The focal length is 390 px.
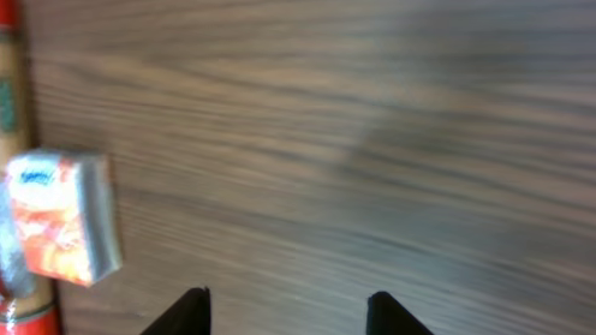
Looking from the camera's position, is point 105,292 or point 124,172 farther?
point 105,292

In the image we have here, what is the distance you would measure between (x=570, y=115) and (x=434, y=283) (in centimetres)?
8.8

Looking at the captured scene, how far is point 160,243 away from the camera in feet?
0.749

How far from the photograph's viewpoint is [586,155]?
0.471 ft

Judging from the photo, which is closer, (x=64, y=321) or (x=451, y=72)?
(x=451, y=72)

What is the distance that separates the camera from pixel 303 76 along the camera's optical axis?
171 millimetres

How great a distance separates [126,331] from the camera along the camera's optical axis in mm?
262

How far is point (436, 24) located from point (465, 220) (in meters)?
0.080

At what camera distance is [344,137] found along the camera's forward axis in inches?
6.80

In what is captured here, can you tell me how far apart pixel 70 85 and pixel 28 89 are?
34 mm

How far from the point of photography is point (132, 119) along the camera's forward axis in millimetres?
210

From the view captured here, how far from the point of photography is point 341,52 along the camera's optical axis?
163 millimetres

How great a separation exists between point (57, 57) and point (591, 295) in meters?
0.284

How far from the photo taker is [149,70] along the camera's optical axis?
7.78 inches

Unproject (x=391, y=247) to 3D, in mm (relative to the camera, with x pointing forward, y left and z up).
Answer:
(179, -43, -37)

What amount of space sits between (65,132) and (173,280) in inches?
4.32

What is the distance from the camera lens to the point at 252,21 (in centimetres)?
17.2

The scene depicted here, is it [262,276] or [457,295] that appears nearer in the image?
[457,295]

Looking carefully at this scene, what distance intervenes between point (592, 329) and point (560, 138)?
0.267 feet

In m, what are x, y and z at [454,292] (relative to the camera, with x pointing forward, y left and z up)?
(0.175, -0.070, -0.056)

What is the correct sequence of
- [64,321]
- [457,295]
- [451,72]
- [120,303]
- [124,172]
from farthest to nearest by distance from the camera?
[64,321] > [120,303] > [124,172] > [457,295] > [451,72]

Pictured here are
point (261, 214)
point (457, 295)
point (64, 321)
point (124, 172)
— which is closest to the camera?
point (457, 295)

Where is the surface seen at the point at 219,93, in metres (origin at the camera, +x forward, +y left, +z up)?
(0.188, 0.038, 0.036)
